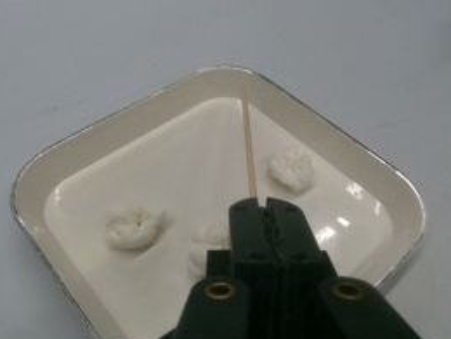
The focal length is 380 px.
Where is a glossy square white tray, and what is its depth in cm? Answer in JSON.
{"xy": [158, 155], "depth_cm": 20.5}
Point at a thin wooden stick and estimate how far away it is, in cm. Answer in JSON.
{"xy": [245, 98], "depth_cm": 22.8}
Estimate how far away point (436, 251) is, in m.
0.179
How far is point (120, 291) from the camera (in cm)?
16.2
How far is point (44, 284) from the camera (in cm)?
16.5
